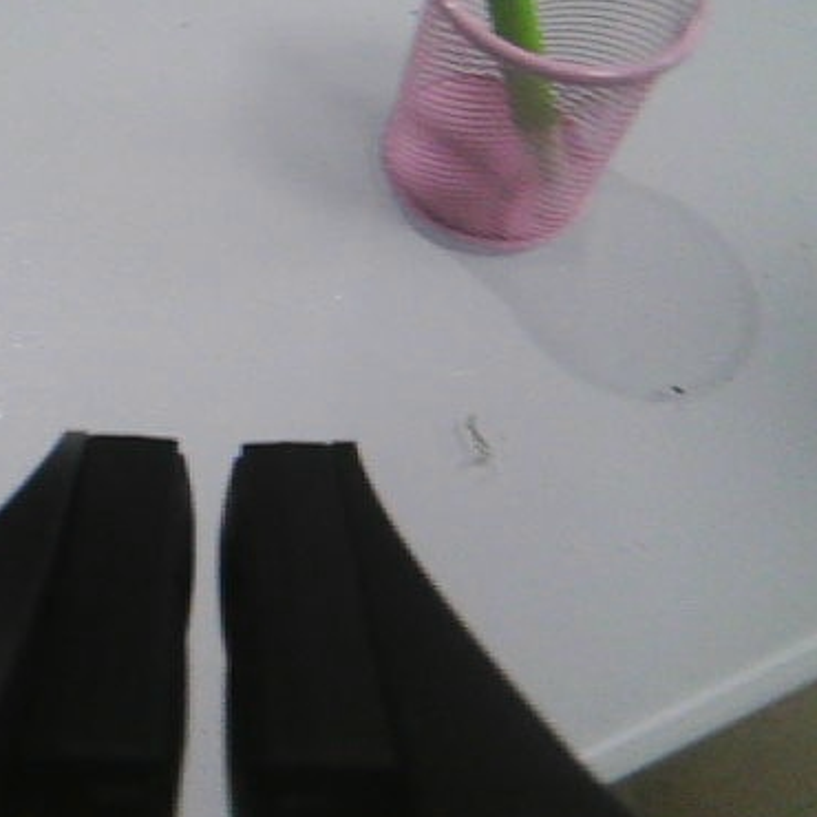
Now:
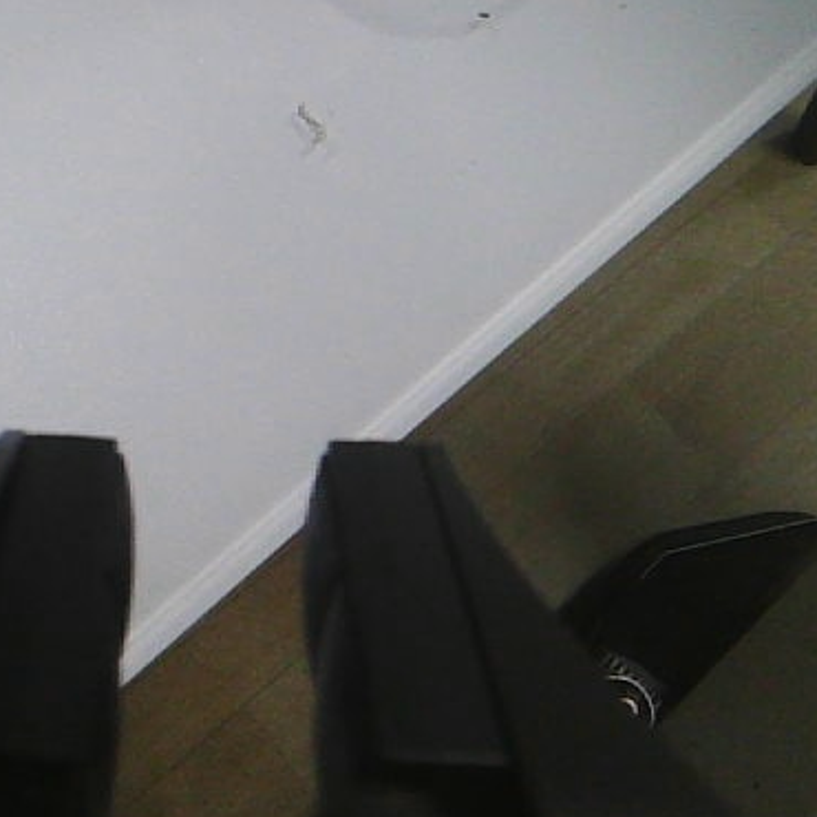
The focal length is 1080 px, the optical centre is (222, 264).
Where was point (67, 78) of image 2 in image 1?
[233, 305]
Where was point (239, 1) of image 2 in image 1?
[428, 287]
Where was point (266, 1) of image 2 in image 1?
[455, 296]
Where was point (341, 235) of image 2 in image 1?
[480, 577]
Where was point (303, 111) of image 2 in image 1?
[473, 424]
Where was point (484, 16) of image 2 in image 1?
[678, 391]
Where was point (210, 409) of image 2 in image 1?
hidden
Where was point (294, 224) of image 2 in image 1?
[433, 547]
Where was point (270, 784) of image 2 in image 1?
out of view
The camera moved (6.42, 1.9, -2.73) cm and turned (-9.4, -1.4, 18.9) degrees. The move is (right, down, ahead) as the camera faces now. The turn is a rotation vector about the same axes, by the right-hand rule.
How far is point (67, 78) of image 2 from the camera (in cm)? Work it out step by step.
Same point in image 1: (233, 305)
Lens distortion: small
Corrected for the turn = (233, 305) rotated by (9.4, 1.4, -18.9) degrees = (243, 120)
Shift in x = 243 - 67 = 176 px
Pixels from centre = 243 - 222 = 21 px
Depth = (focal length * move right - pixels from centre * move ahead) / shift = (1080 * 6.42 - 21 * (-2.73)) / 176 = (6933.6 - (-57.33)) / 176 = 6990.93 / 176 = 39.7 cm
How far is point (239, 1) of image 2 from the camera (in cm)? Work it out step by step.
Same point in image 1: (428, 287)
Lens distortion: small
Corrected for the turn = (428, 287) rotated by (9.4, 1.4, -18.9) degrees = (425, 37)
Shift in x = 425 - 239 = 186 px
Pixels from centre = 425 - 222 = 203 px
Depth = (focal length * move right - pixels from centre * move ahead) / shift = (1080 * 6.42 - 203 * (-2.73)) / 186 = (6933.6 - (-554.19)) / 186 = 7487.79 / 186 = 40.3 cm
